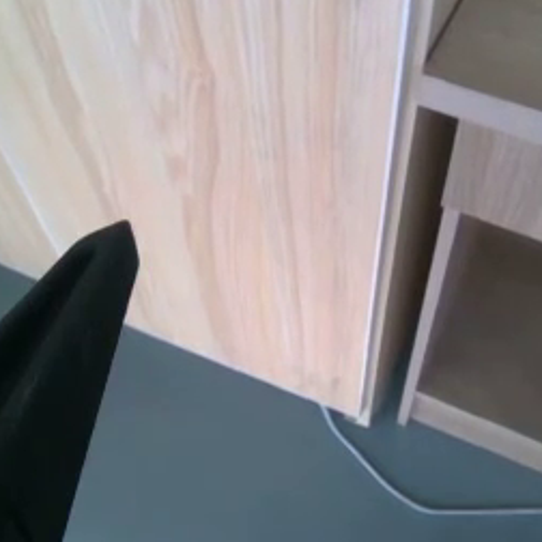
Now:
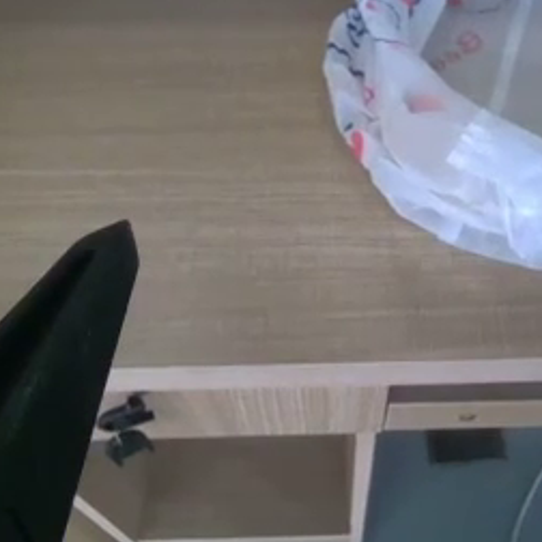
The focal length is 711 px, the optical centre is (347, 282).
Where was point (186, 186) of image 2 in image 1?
out of view
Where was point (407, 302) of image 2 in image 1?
out of view
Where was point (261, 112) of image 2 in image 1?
out of view
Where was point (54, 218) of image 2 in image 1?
out of view
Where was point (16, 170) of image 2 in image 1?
out of view
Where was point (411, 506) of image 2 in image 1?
out of view
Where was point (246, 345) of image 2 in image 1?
out of view
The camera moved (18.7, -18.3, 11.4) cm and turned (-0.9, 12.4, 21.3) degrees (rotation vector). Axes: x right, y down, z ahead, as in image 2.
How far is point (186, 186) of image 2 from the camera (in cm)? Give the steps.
Match in image 1: out of view, so can't triangulate
Depth ≈ 41.9 cm
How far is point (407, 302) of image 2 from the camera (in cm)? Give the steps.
Match in image 1: out of view, so can't triangulate
Depth ≈ 38.3 cm
